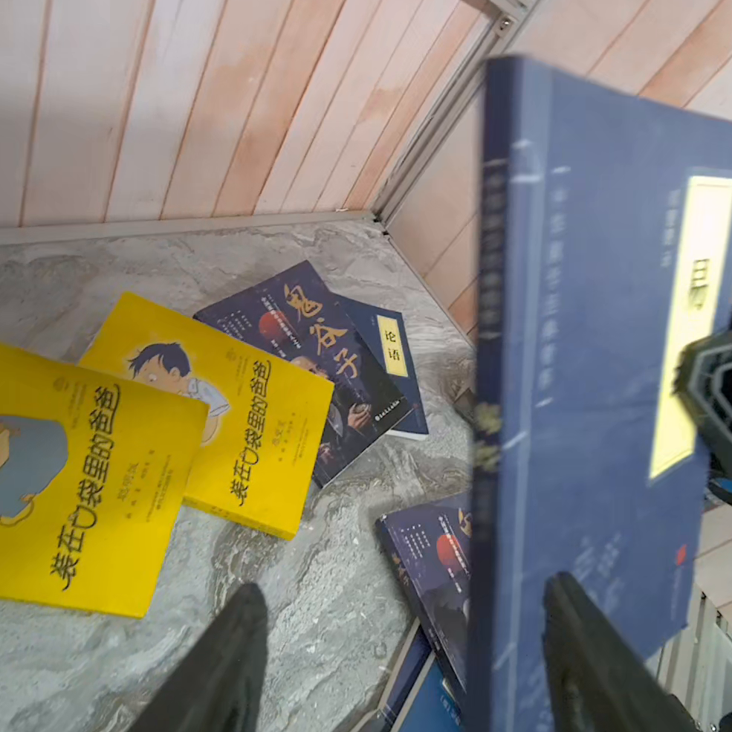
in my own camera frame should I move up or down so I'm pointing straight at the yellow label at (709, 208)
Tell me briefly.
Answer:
Up, as the camera sees it.
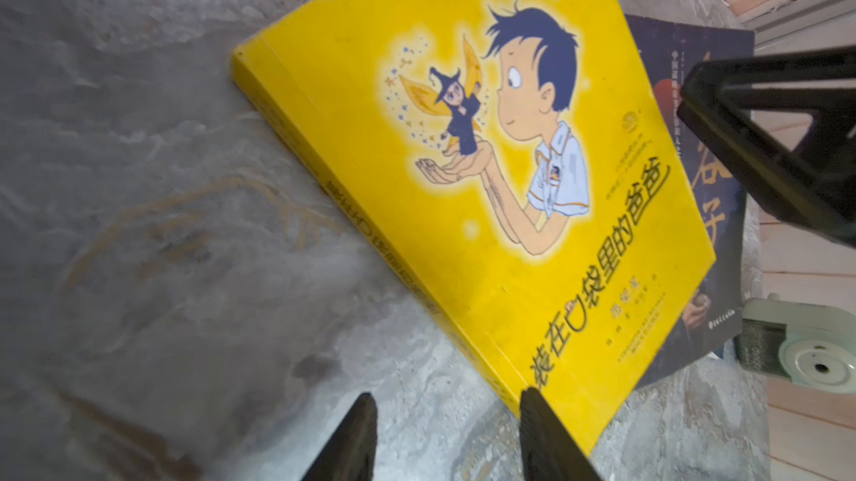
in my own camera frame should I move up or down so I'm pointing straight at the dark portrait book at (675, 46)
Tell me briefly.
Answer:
Up, as the camera sees it.
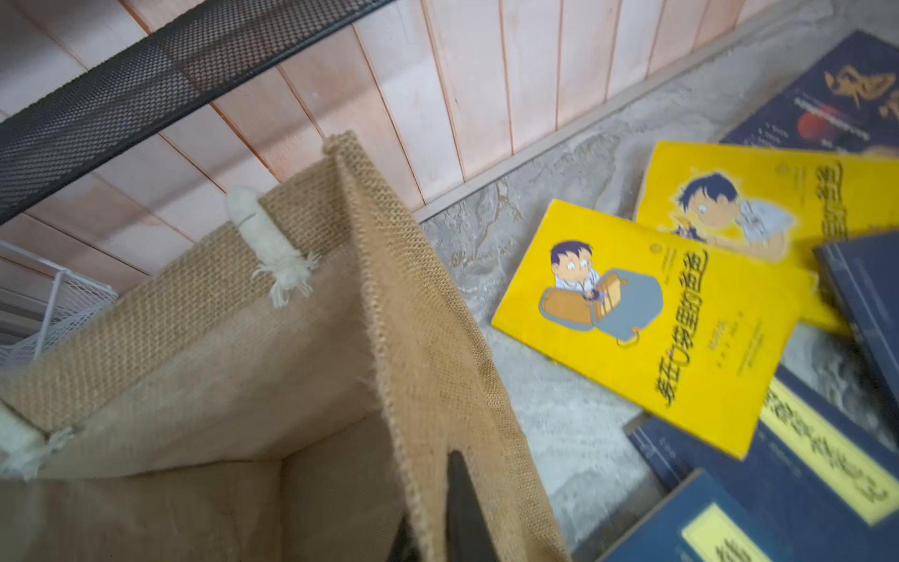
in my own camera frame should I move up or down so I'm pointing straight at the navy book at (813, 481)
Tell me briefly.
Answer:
Down, as the camera sees it.
